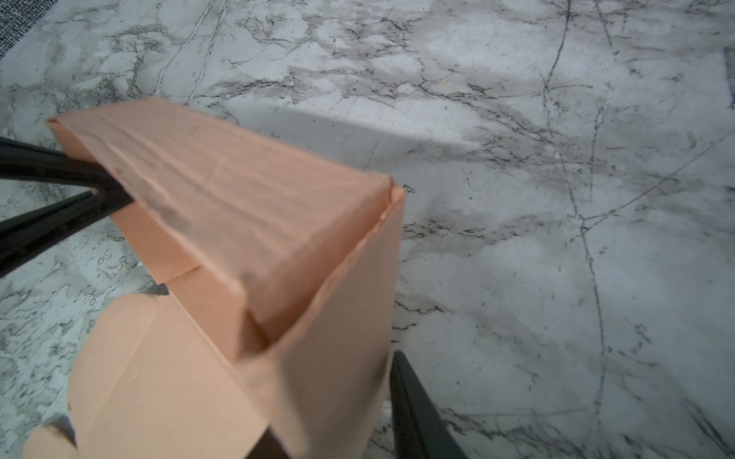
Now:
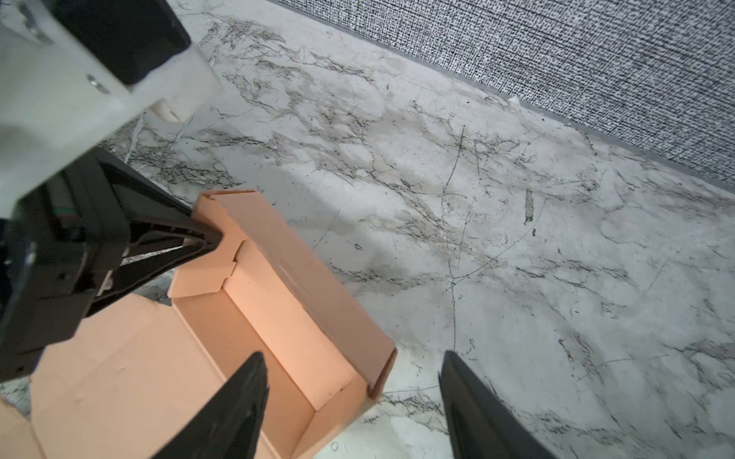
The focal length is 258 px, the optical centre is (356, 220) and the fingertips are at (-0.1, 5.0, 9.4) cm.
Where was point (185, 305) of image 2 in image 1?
[179, 288]
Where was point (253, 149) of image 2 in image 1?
[267, 91]
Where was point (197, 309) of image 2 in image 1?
[191, 289]
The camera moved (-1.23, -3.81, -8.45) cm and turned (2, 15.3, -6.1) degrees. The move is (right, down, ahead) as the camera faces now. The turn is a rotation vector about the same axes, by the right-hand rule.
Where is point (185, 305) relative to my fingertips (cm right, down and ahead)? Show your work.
Match in image 1: (179, 288)
Lens distortion: small
Without the rotation = (179, 288) rotated by (-2, -15.3, 6.1) degrees = (39, 289)
Parallax in x = 39 - 185 = -146 px
Pixels from centre = 39 - 356 = -317 px
Depth = (focal length · move right - pixels from centre · move ahead) / parallax = (258 · (-1.23) - (-317) · (-8.45)) / (-146) = (-317.34 - 2678.65) / (-146) = -2995.99 / (-146) = 20.5 cm
Right of the camera ≈ -13.6 cm
Down from the camera ≈ 6.3 cm
Offset = (right, down, depth) - fingertips = (-13.6, 6.3, 20.5) - (-0.1, 5.0, 9.4) = (-13.5, 1.3, 11.1) cm
If I closed now, would that point be between the fingertips? no
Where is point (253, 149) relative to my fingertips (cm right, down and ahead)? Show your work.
Match in image 1: (267, 91)
Lens distortion: small
Without the rotation = (267, 91) rotated by (-2, -15.3, 6.1) degrees = (199, 72)
Parallax in y = 72 - 149 = -77 px
Pixels from centre = 72 - 220 = -148 px
Depth = (focal length · move down - pixels from centre · move ahead) / parallax = (258 · (-3.81) - (-148) · (-8.45)) / (-77) = (-982.98 - 1250.6) / (-77) = -2233.58 / (-77) = 29.0 cm
Right of the camera ≈ -11.5 cm
Down from the camera ≈ -7.5 cm
Offset = (right, down, depth) - fingertips = (-11.5, -7.5, 29.0) - (-0.1, 5.0, 9.4) = (-11.4, -12.5, 19.6) cm
If I closed now, would that point be between the fingertips? no
